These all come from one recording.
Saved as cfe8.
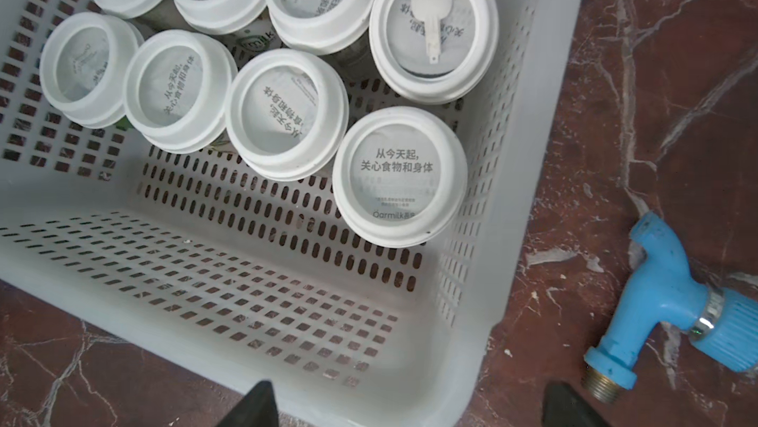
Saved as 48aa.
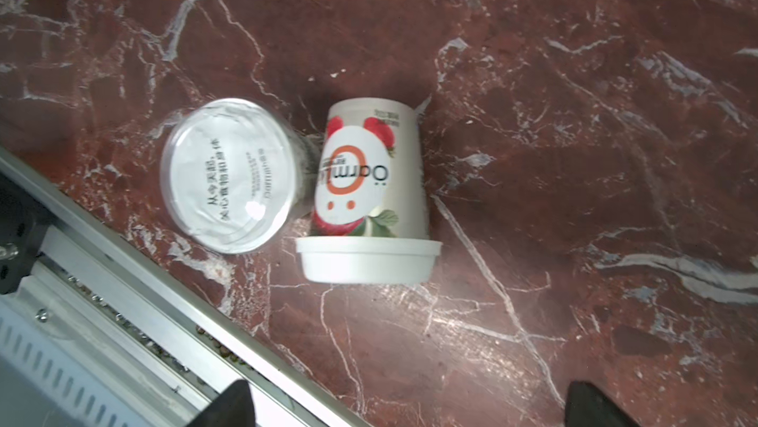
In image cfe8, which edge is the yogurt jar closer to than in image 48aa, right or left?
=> Right
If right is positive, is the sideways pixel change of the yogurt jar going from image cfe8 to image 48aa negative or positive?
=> Negative
